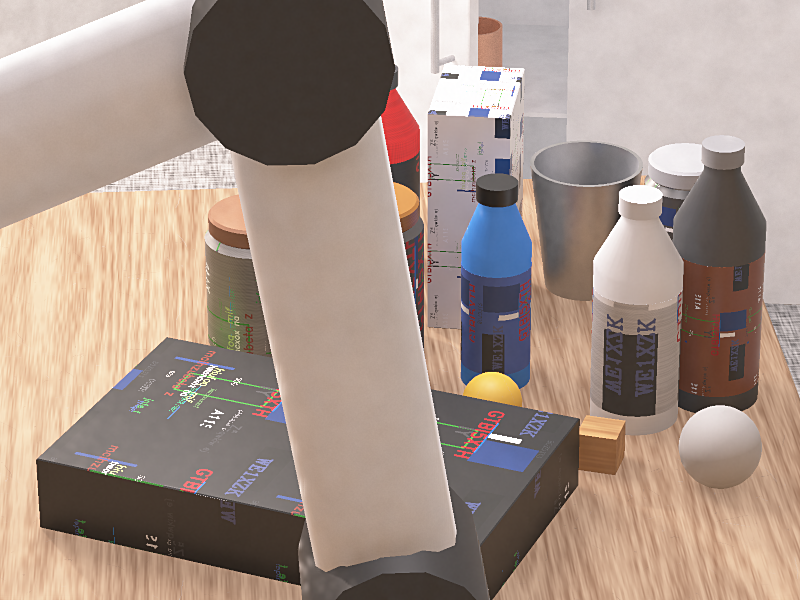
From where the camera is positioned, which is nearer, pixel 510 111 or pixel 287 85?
pixel 287 85

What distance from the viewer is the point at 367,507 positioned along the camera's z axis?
1.750m

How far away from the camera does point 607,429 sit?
2211 millimetres

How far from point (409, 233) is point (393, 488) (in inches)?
20.53

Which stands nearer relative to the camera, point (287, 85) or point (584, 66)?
point (287, 85)

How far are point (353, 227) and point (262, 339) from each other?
26.53 inches

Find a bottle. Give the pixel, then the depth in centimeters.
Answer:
(637, 318), 221.9 centimeters

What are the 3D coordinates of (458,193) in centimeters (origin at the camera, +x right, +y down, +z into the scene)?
(4.3, -7.8, 235.7)

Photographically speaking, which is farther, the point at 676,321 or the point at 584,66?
the point at 584,66

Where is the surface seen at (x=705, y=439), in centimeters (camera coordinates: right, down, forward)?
(20.6, 9.4, 216.2)

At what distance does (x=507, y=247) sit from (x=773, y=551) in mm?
305

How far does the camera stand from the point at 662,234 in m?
2.215

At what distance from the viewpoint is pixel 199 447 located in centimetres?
213.8

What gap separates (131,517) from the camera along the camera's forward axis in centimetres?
211.4

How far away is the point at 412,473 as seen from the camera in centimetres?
175.2

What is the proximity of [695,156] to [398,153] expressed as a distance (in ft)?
0.743

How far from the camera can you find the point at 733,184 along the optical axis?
2.226m

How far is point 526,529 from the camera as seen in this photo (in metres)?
2.106
